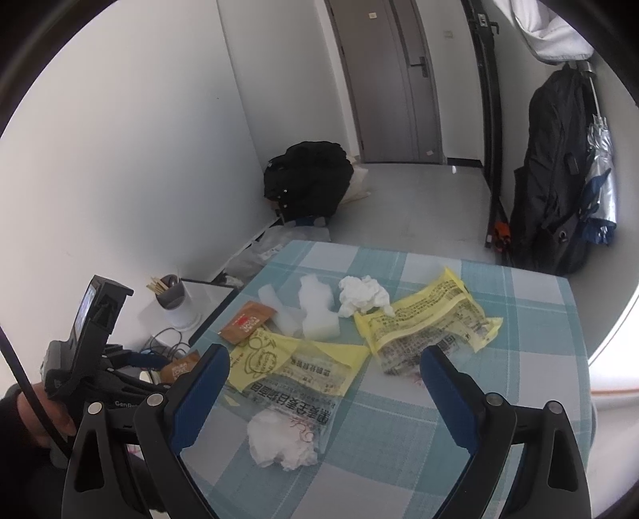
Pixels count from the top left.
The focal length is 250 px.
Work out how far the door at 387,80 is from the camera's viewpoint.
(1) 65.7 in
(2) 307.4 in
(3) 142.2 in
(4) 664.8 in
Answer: 1
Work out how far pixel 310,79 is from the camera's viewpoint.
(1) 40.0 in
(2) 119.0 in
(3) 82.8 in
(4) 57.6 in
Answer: 4
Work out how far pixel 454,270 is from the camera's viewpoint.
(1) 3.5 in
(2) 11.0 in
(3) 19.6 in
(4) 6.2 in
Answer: 2
